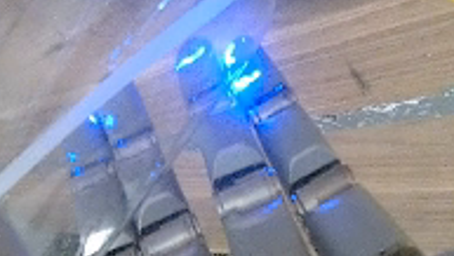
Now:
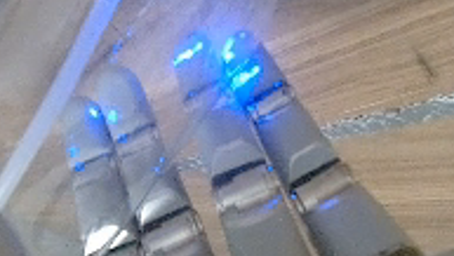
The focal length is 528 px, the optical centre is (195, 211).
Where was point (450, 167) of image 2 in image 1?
[382, 167]
